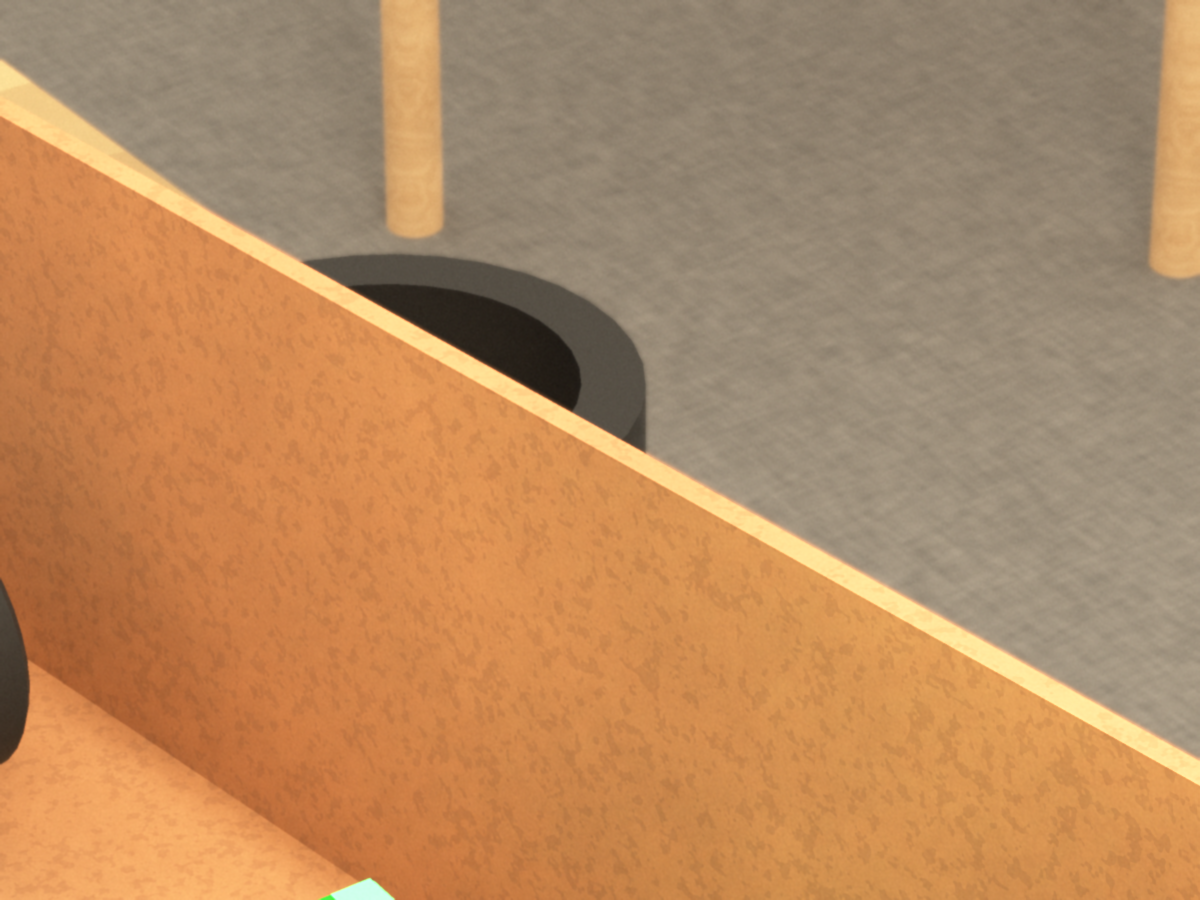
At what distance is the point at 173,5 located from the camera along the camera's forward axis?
264.8cm

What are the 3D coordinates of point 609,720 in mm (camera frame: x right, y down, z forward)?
(2, 44, 783)

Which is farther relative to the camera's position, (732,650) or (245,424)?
(245,424)

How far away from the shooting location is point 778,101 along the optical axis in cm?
255.0

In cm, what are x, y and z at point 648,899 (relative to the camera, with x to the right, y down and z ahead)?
(0.8, 7.3, 79.3)

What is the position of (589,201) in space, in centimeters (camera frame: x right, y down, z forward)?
(-0.5, -12.5, 245.6)

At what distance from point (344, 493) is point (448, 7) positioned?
6.056 feet

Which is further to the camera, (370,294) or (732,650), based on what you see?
(370,294)

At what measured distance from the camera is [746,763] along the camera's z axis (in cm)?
75.9

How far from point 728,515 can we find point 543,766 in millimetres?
79

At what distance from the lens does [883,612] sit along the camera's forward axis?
72.0cm

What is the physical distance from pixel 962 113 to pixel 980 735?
1.84m

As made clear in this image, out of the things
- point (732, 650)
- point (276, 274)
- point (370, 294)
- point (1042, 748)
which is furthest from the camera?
point (370, 294)

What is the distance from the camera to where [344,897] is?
0.72m

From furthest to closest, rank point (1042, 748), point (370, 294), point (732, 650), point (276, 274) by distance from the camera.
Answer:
point (370, 294)
point (276, 274)
point (732, 650)
point (1042, 748)

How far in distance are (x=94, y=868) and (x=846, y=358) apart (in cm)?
147.8

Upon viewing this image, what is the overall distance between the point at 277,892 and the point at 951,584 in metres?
1.31

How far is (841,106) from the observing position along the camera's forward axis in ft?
8.35

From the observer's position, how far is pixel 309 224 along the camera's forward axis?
95.90 inches

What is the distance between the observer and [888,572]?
7.086ft

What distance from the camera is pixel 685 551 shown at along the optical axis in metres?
0.75

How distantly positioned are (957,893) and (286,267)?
16.3cm

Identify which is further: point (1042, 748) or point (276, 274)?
point (276, 274)
